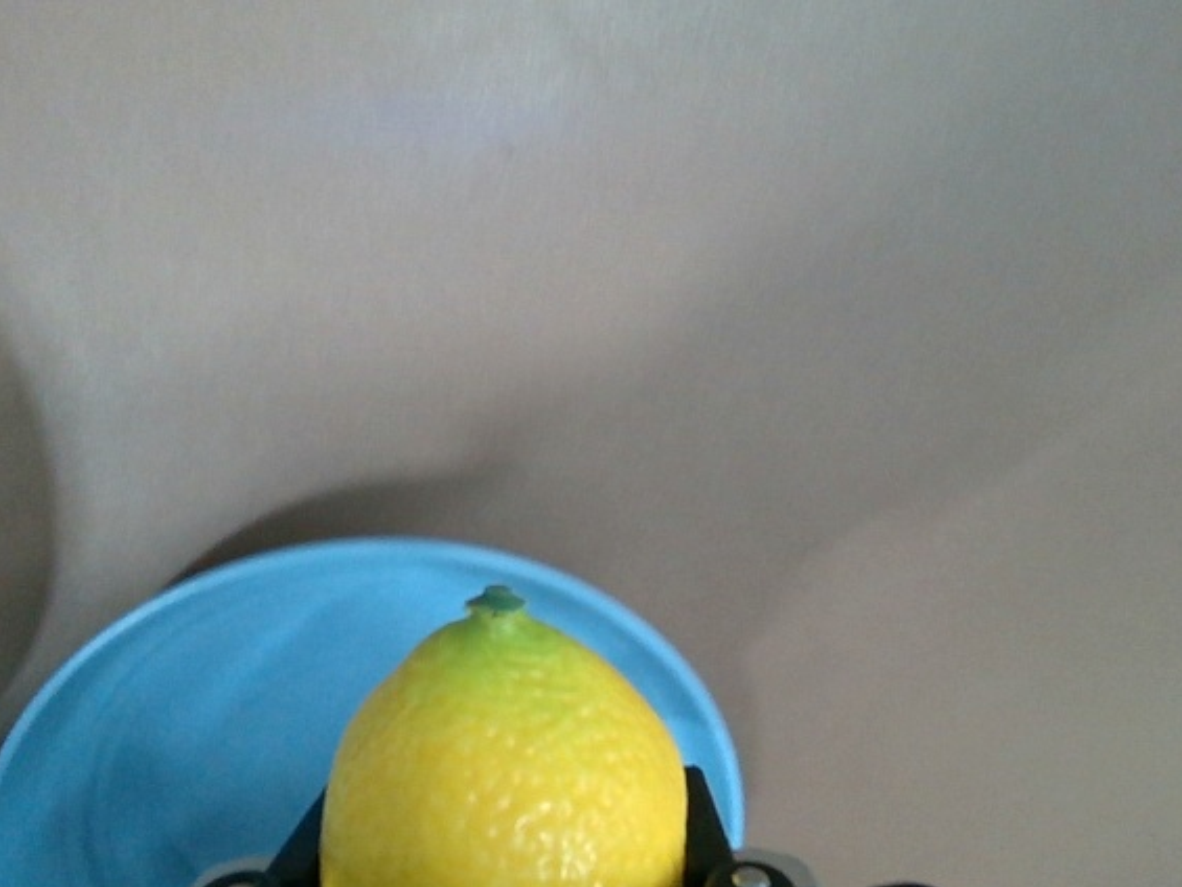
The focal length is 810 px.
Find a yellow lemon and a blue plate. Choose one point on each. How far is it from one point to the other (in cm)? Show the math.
Yellow lemon: at (503, 806), depth ≈ 11.3 cm
Blue plate: at (168, 735), depth ≈ 21.3 cm
Gap across the image ≈ 9.9 cm
Depth gap = 21.3 - 11.3 = 10.0 cm
Straight-line distance = sqrt(gap across the image^2 + depth gap^2) = sqrt(9.9^2 + 10.0^2) = 14.1 cm
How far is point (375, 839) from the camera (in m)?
0.12
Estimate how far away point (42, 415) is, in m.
0.19
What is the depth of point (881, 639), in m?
0.25
